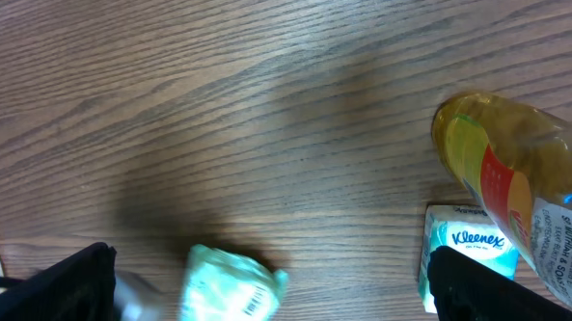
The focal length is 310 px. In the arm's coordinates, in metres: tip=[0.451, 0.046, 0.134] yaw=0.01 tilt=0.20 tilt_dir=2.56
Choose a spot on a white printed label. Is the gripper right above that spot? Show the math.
White printed label: at (559, 224)
Going straight down, the gripper lands at: (314, 135)
Error right in the picture ~ 0.081 m
Error up in the picture ~ 0.013 m (measured in the arm's xy plane; from this camera angle, the point appears below the landing spot)
Picture right, in the arm's axes = (cos(yaw), sin(yaw)) = (cos(0.01), sin(0.01)) = (1.000, 0.010)
Picture up, in the arm's axes = (-sin(yaw), cos(yaw)) = (-0.010, 1.000)
Move = error right * picture right + error up * picture up = 0.081 * (1.000, 0.010) + 0.013 * (-0.010, 1.000) = (0.081, 0.014) m
Goal = tip + move = (0.451, 0.046) + (0.081, 0.014) = (0.532, 0.060) m
Length of the move = sqrt(0.081**2 + 0.014**2) = 0.082 m
Lined up (within 0.02 m)? 0.082 >= 0.02, so no
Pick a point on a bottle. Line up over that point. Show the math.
Bottle: at (515, 153)
Going straight down, the gripper lands at: (314, 135)
Error right in the picture ~ 0.083 m
Error up in the picture ~ 0.023 m (measured in the arm's xy plane; from this camera angle, the point appears below the landing spot)
Picture right, in the arm's axes = (cos(yaw), sin(yaw)) = (cos(0.01), sin(0.01)) = (1.000, 0.010)
Picture up, in the arm's axes = (-sin(yaw), cos(yaw)) = (-0.010, 1.000)
Move = error right * picture right + error up * picture up = 0.083 * (1.000, 0.010) + 0.023 * (-0.010, 1.000) = (0.083, 0.024) m
Goal = tip + move = (0.451, 0.046) + (0.083, 0.024) = (0.534, 0.070) m
Length of the move = sqrt(0.083**2 + 0.024**2) = 0.086 m
Lined up to begin with (within 0.02 m)? 0.086 >= 0.02, so no
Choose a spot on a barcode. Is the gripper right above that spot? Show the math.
Barcode: at (254, 306)
Going straight down, the gripper lands at: (314, 135)
Error right in the picture ~ -0.037 m
Error up in the picture ~ -0.123 m
Picture right, in the arm's axes = (cos(yaw), sin(yaw)) = (cos(0.01), sin(0.01)) = (1.000, 0.010)
Picture up, in the arm's axes = (-sin(yaw), cos(yaw)) = (-0.010, 1.000)
Move = error right * picture right + error up * picture up = -0.037 * (1.000, 0.010) + (-0.123) * (-0.010, 1.000) = (-0.036, -0.123) m
Goal = tip + move = (0.451, 0.046) + (-0.036, -0.123) = (0.415, -0.077) m
Length of the move = sqrt((-0.036)**2 + (-0.123)**2) = 0.128 m
Lined up (within 0.02 m)? 0.128 >= 0.02, so no
